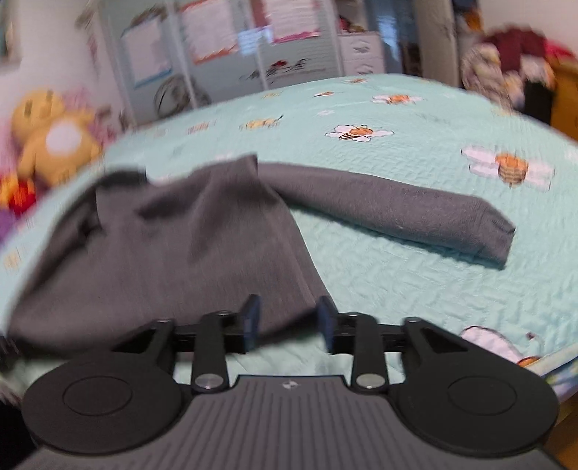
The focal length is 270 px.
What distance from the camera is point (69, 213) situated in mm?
385

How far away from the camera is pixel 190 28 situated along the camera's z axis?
5.968ft

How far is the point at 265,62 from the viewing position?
6.787 ft

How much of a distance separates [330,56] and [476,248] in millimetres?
2417

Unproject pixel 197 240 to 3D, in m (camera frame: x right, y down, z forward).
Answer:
(-0.108, 0.006, 0.312)

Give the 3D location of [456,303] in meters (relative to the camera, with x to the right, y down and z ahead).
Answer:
(0.137, 0.056, 0.190)

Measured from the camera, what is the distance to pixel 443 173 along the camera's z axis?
36.4 centimetres

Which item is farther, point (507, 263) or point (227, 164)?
point (227, 164)

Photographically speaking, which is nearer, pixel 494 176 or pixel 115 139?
pixel 494 176

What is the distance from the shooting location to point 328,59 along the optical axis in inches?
80.70

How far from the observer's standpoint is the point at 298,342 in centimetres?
19.9

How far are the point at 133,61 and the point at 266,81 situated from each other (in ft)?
4.396

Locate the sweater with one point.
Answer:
[173,253]

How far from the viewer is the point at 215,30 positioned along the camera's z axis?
186.1cm

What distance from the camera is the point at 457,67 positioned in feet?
6.029

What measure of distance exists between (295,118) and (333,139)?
0.876 ft

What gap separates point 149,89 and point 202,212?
101.24 inches
